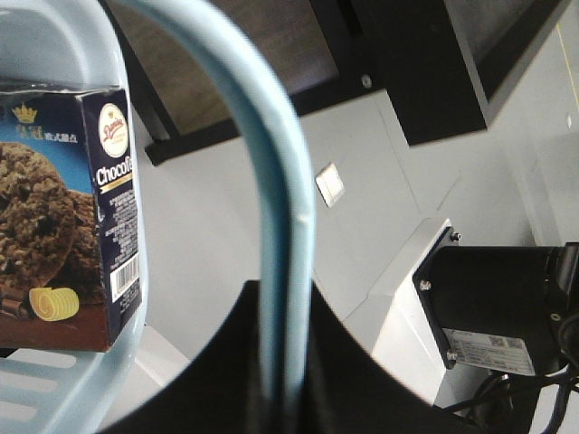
Q: Tell me: point <280, 221> or the spot @ <62, 208>, which is nearer the camera? Use a full sentence.
A: When point <280, 221> and the spot @ <62, 208> are compared by distance to the camera, the closer is point <280, 221>.
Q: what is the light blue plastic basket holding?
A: a box of chocolate cookies
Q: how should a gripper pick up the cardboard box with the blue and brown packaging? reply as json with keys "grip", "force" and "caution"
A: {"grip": "pinch it across two opposite sides", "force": "gentle", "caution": "don't crush the cardboard or bump the basket rim while lifting"}
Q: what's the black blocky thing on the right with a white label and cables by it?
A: looks like a motor or some machine part
